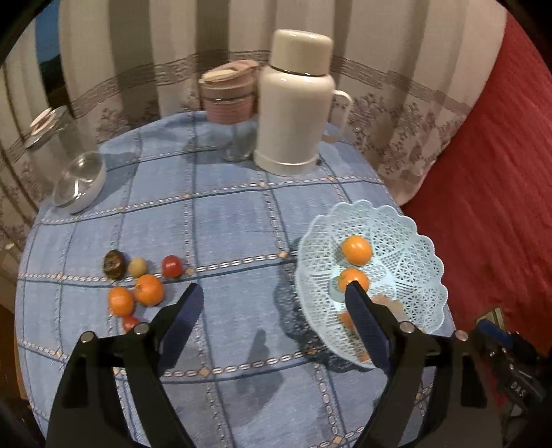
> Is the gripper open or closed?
It is open.
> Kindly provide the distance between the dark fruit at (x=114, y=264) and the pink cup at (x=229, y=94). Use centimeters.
28.7 cm.
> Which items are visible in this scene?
The scene contains a flask, jars, a metal cup, a basket, several small round fruits, a tablecloth, a curtain and a red cloth.
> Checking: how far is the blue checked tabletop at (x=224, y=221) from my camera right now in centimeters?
30.2 cm.
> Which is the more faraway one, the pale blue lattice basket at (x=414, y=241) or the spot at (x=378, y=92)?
The spot at (x=378, y=92).
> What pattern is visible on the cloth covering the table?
The cloth has a grid of pale stitched-looking lines on a blue background.
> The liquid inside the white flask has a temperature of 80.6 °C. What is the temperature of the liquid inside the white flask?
80.6 °C
